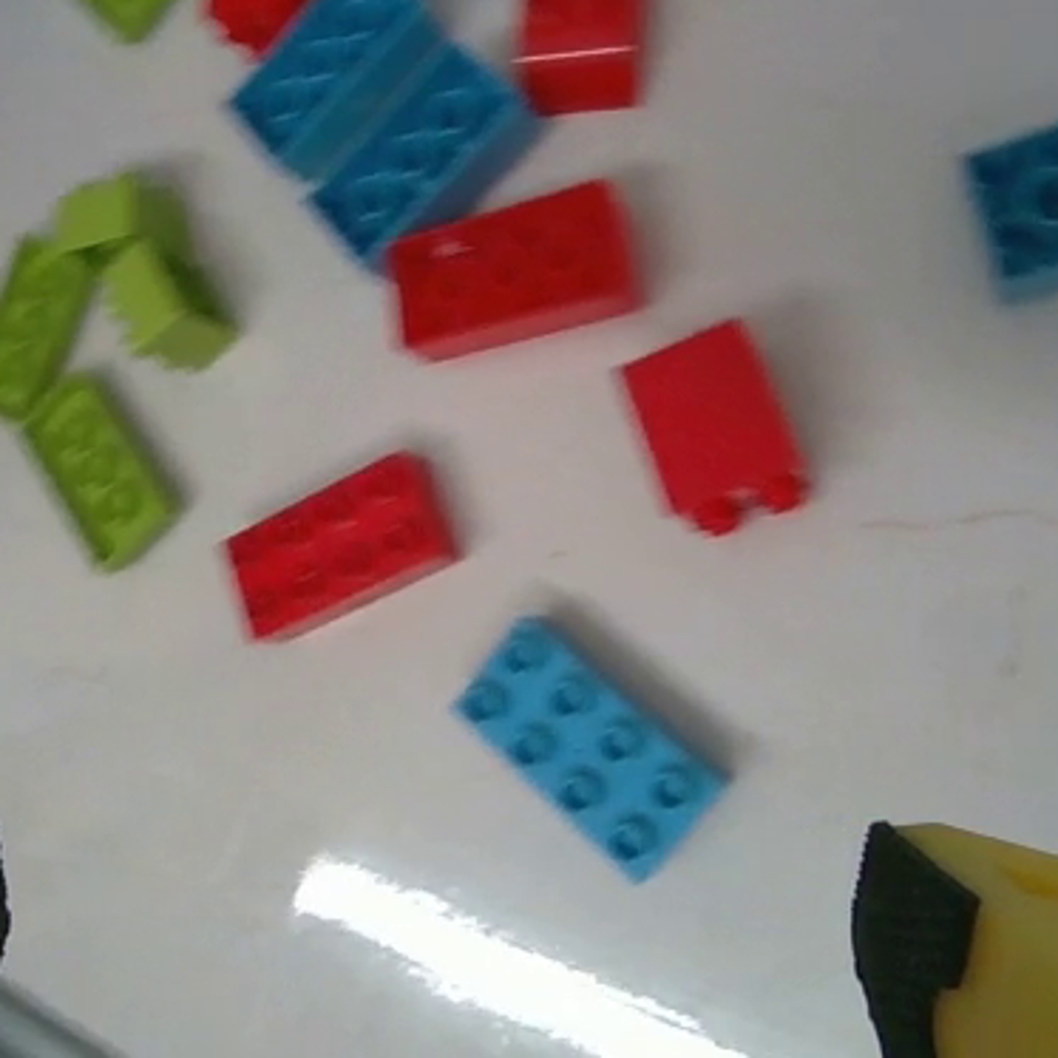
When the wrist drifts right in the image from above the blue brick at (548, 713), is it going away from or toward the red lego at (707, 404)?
toward

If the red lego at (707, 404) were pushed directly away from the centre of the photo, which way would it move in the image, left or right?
right

